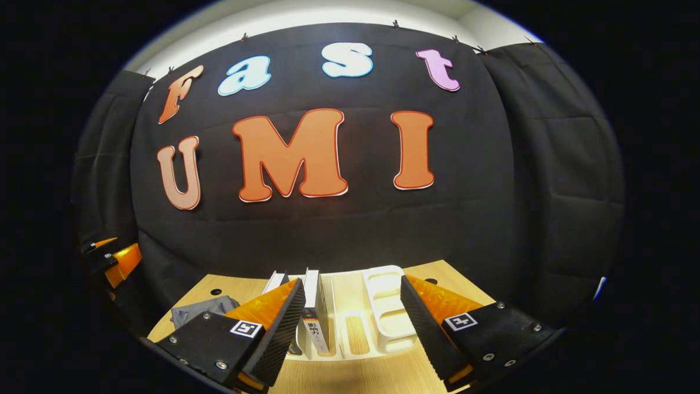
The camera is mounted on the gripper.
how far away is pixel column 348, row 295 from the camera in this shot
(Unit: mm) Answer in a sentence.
Along the camera's viewing axis, pixel column 348, row 295 is 458 mm out.

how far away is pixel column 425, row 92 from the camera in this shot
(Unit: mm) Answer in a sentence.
Along the camera's viewing axis, pixel column 425, row 92 is 528 mm out.

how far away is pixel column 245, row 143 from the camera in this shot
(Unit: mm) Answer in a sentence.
Along the camera's viewing axis, pixel column 245, row 143 is 497 mm out.

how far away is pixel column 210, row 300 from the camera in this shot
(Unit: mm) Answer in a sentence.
Along the camera's viewing axis, pixel column 210, row 300 is 416 mm out.

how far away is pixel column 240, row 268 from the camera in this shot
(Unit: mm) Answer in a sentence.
Along the camera's viewing axis, pixel column 240, row 268 is 636 mm out.

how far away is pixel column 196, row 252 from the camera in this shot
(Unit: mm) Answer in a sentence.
Along the camera's viewing axis, pixel column 196, row 252 is 563 mm out.

